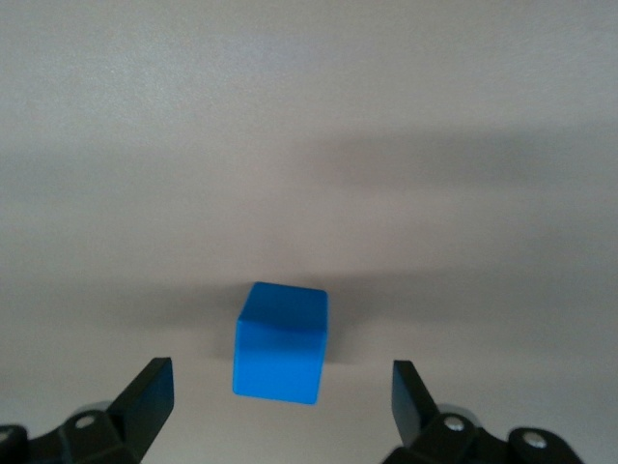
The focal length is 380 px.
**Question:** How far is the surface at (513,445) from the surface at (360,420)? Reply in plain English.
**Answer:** Roughly 201 mm.

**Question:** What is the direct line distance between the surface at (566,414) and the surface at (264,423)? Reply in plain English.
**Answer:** Best guess: 221 mm.

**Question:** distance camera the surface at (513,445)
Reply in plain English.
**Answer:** The surface at (513,445) sits about 95 mm away.

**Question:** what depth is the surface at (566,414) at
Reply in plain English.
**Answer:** Roughly 268 mm from the viewpoint.

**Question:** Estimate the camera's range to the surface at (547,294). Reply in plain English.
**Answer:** It's roughly 239 mm from the lens.

